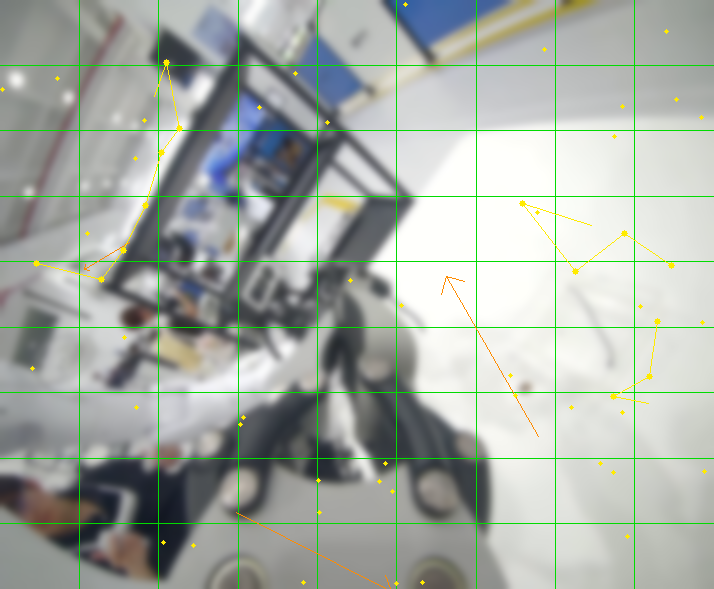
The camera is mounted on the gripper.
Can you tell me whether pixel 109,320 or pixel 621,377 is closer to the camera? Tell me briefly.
Of pixel 109,320 and pixel 621,377, the shallower in depth is pixel 621,377.
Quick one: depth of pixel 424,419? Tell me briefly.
From where the picture was taken, pixel 424,419 is about 71 millimeters away.
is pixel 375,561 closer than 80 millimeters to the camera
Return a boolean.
True
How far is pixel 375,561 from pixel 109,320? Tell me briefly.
The direct distance between pixel 375,561 and pixel 109,320 works out to 5589 millimeters.
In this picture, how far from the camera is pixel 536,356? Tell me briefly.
Pixel 536,356 is at a depth of 287 millimeters.
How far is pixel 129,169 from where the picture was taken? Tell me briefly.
Pixel 129,169 sits 4481 millimeters from the camera.
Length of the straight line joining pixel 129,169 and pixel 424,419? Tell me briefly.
distance from pixel 129,169 to pixel 424,419 is roughly 6228 millimeters
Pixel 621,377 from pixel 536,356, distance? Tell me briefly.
The direct distance between pixel 621,377 and pixel 536,356 works out to 72 millimeters.
